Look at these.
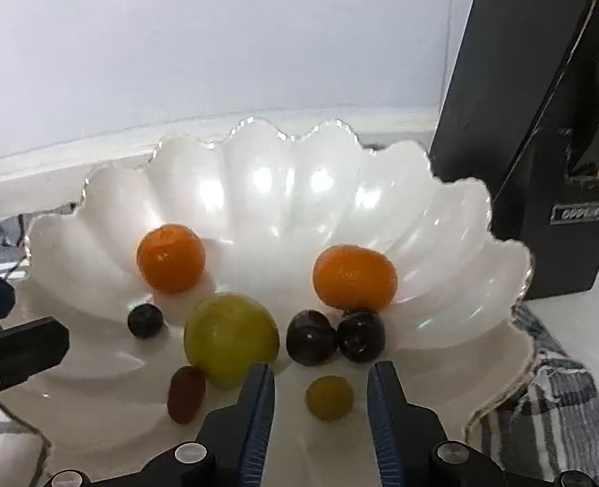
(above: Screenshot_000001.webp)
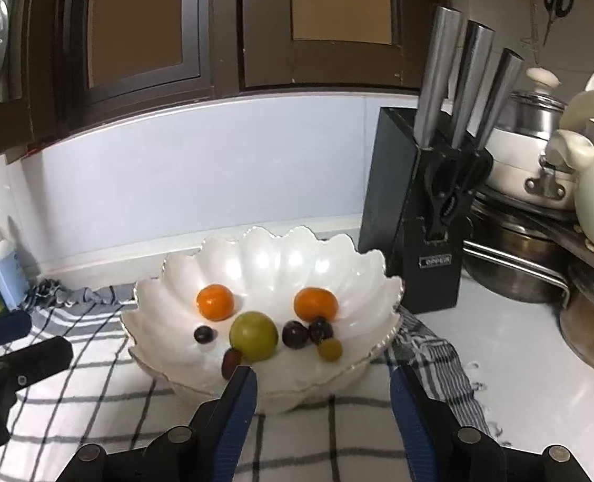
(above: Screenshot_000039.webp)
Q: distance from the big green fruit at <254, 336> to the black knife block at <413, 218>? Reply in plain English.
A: Approximately 0.202 m.
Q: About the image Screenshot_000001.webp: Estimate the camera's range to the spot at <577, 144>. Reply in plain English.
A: 0.189 m or so.
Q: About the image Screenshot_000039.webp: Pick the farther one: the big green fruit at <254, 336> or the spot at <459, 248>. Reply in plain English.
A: Farther: the spot at <459, 248>
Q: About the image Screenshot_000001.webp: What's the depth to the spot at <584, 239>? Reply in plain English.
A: The spot at <584, 239> sits about 0.225 m away.
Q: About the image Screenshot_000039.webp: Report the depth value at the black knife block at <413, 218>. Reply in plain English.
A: 0.328 m or so.
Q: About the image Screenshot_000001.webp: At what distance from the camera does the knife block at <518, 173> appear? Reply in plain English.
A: 0.209 m from the camera.
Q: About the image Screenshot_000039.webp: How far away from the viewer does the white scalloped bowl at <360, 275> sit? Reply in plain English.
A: About 0.368 m.
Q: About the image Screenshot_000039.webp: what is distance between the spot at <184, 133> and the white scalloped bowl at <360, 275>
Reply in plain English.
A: It comes to 0.308 m.
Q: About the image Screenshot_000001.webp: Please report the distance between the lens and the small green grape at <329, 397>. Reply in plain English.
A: It's roughly 0.185 m from the lens.
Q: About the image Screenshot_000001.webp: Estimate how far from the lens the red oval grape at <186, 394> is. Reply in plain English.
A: 0.184 m, roughly.
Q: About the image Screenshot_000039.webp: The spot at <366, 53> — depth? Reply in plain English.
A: Depth: 0.469 m.
